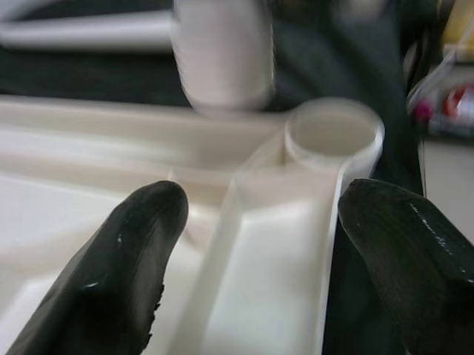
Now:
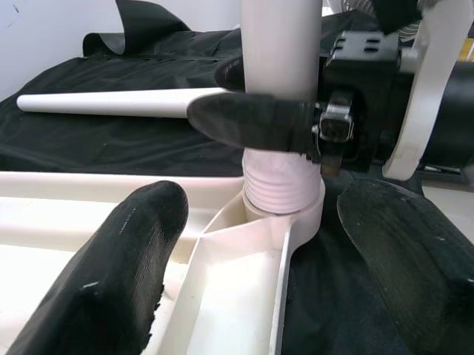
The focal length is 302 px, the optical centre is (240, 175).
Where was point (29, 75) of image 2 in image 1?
[10, 15]
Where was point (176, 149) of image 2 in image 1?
[160, 87]
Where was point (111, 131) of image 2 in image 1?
[94, 70]
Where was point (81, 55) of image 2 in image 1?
out of view
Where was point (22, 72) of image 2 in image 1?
out of view
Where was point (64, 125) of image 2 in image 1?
[46, 64]
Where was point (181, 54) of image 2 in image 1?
out of view
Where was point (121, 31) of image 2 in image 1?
out of view
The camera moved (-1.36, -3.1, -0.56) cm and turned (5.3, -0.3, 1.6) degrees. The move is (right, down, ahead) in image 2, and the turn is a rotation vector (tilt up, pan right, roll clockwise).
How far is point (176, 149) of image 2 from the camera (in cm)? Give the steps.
In image 1: (160, 87)
Lens distortion: small
With the camera's turn undone = (160, 87) rotated by (-5.3, 0.3, -1.6) degrees = (161, 119)
Disparity in y = 119 − 149 = -30 px
Pixels from centre = 119 − 175 = -56 px
Depth = (focal length × move down − pixels from centre × move ahead) / disparity = (302 × (-3.1) − (-56) × (-0.56)) / (-30) = (-936.2 − 31.36) / (-30) = -967.56 / (-30) = 32.3 cm
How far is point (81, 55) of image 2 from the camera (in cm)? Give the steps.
In image 1: out of view, so can't triangulate
Depth ≈ 63.2 cm
